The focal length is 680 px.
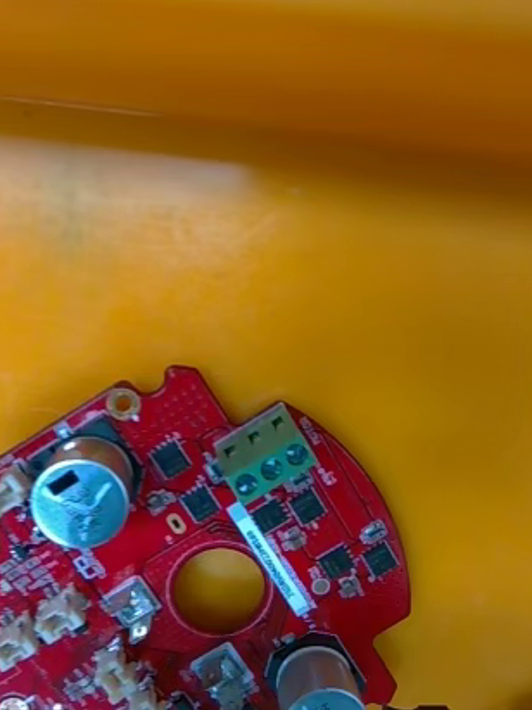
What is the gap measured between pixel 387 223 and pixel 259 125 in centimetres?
2.8

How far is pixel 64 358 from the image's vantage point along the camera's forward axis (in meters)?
0.130

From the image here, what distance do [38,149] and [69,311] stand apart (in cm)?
2.9

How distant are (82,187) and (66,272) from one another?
15 millimetres

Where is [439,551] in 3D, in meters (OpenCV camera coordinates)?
(0.035, 0.040, 0.138)

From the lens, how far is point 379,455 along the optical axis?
5.23 inches

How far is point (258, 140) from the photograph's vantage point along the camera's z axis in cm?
12.1

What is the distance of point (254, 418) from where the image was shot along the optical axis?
12.7cm

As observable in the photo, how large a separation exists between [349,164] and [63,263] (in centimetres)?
5.5

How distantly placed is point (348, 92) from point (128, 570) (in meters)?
0.096

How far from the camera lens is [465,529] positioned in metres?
0.137

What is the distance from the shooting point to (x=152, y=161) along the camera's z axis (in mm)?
122

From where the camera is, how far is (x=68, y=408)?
132 millimetres

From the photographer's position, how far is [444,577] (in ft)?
0.457

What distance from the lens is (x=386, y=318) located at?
0.127 meters

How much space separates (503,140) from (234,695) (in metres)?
0.118

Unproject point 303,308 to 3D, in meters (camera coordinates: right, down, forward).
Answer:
(0.007, -0.008, 0.127)

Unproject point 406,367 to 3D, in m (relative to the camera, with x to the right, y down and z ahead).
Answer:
(0.026, 0.002, 0.129)
